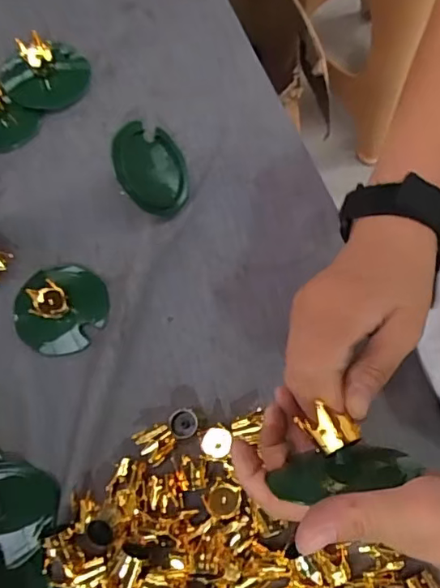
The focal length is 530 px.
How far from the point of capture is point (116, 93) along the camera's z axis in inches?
20.85

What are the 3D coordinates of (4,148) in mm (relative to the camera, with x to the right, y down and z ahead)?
(-192, -129, 526)

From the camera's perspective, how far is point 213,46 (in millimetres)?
537

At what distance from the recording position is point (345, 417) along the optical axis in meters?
0.255

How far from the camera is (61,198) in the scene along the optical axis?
0.498 meters

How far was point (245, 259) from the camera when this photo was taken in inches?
18.09

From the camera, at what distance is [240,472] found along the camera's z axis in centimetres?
26.4

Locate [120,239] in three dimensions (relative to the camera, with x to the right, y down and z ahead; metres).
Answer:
(-0.083, -0.044, 0.476)

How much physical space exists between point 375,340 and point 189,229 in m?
0.243

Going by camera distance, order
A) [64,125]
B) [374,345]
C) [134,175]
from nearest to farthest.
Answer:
[374,345] < [134,175] < [64,125]

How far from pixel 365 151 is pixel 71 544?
3.552 feet

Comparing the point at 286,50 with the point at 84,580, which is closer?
the point at 84,580

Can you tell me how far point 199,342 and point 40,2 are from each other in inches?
14.50

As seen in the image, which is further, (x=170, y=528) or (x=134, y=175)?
(x=134, y=175)

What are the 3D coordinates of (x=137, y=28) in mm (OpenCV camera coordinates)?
(-76, -255, 558)

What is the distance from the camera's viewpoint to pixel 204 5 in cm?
55.5

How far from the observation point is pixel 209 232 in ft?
1.538

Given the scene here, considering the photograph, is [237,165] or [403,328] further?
[237,165]

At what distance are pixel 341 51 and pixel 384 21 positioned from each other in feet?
1.489

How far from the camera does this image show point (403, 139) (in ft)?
1.123

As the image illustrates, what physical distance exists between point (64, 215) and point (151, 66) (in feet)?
0.557

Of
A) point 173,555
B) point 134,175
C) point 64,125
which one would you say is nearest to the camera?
point 173,555

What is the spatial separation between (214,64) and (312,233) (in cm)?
20.1
